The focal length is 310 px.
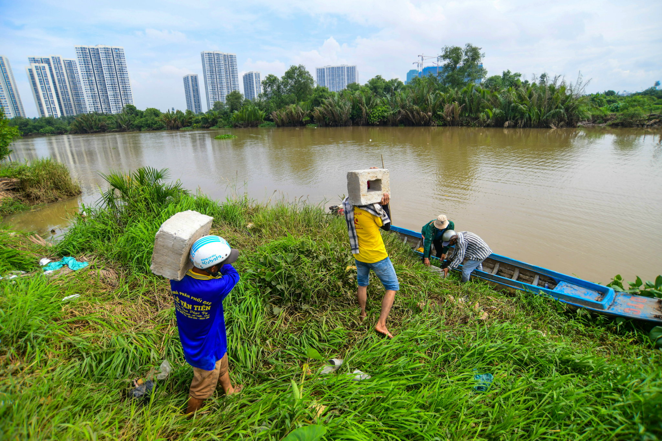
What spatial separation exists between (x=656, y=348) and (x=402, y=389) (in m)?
2.83

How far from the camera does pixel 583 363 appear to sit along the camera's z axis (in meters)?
2.40

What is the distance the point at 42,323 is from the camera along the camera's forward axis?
2.53m

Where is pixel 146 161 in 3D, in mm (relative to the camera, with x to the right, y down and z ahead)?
(-9948, -3214, 16781)

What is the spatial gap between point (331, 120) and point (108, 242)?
31025 mm

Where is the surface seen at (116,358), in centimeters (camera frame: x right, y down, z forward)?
(-165, 107, 239)

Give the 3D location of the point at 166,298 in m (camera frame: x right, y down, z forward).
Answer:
(-1.77, 0.84, 3.34)

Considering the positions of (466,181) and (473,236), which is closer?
(473,236)

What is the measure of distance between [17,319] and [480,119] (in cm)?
2716

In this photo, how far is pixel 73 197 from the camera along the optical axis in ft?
31.7

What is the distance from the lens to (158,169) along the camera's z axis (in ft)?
46.0

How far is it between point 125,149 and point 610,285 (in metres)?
26.6

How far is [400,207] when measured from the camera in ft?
27.0

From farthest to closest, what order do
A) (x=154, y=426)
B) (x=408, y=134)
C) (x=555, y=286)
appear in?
(x=408, y=134) > (x=555, y=286) > (x=154, y=426)

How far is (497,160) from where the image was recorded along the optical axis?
12.9 m

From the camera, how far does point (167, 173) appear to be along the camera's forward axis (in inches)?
468

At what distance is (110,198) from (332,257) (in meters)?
3.62

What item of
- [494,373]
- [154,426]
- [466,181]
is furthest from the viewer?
[466,181]

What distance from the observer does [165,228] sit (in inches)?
76.3

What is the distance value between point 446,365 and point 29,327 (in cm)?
328

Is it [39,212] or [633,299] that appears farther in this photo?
[39,212]

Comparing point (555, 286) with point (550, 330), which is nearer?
point (550, 330)

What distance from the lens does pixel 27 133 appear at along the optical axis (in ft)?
154
